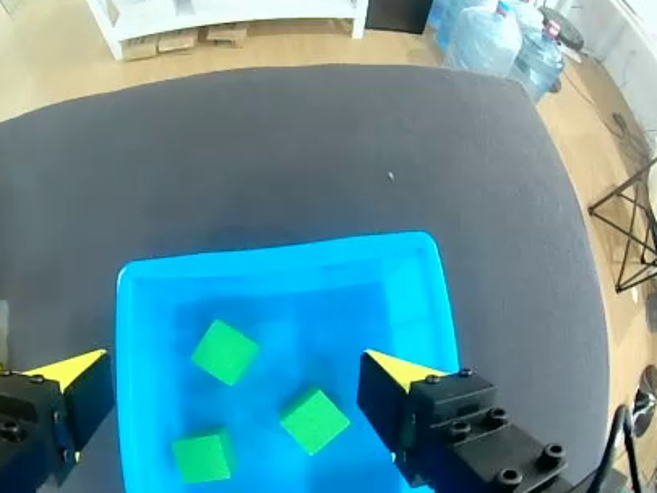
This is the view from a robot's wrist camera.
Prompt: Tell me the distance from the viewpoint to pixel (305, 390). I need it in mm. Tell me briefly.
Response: Depth: 211 millimetres.

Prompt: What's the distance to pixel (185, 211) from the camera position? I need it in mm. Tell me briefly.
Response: I'd say 242 millimetres.

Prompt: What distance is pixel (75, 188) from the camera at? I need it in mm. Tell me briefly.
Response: The depth is 237 millimetres.

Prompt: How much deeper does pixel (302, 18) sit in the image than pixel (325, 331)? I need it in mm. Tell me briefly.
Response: By about 1099 millimetres.

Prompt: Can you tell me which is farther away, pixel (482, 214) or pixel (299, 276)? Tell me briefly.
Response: Pixel (482, 214) is further.

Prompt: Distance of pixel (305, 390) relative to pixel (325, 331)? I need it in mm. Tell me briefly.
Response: Estimated: 41 millimetres.

